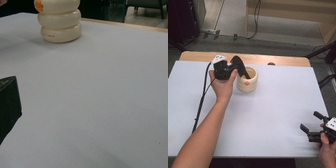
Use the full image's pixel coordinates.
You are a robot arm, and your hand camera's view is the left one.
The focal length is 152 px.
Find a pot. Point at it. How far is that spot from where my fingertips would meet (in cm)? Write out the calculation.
Where the fingertips would meet: at (96, 95), depth ≈ 11.2 cm
Pot: at (59, 21), depth ≈ 32.8 cm
Ahead = object depth - fingertip depth = 32.8 - 11.2 = 21.6 cm
Right of the fingertips ≈ -6.3 cm
Down from the fingertips ≈ -14.5 cm
Straight-line distance = √(ahead² + right² + down²) = √(21.6² + (-6.3)² + (-14.5)²) = 26.8 cm
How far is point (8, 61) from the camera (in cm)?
30.2
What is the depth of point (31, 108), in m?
0.193
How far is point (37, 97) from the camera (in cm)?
20.9
